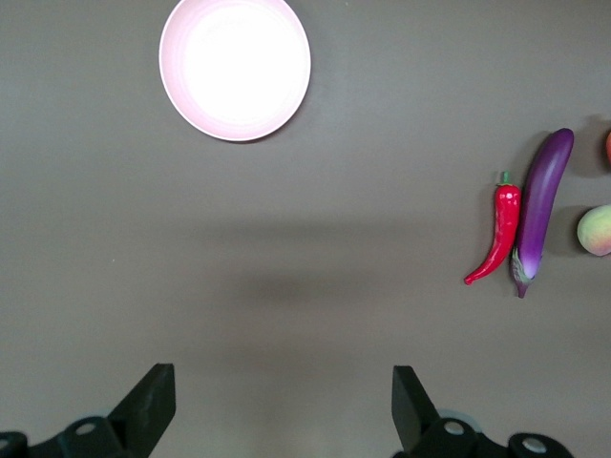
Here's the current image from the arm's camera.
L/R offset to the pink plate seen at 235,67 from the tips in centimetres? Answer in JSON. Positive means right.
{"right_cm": -8.9}

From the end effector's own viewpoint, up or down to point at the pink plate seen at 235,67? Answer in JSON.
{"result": "up"}

